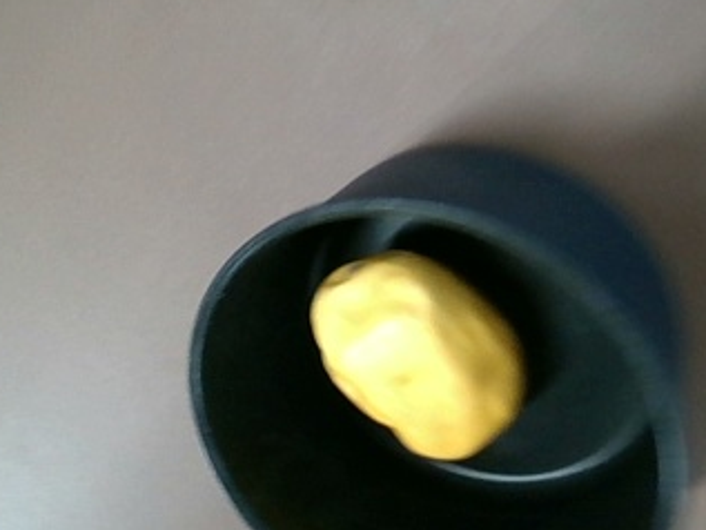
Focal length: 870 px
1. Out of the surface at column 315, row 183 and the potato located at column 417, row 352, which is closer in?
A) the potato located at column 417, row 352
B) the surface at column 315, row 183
A
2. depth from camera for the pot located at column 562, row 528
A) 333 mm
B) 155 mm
A
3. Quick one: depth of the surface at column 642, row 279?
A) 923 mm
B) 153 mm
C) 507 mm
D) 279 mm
D
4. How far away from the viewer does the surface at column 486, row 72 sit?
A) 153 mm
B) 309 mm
B
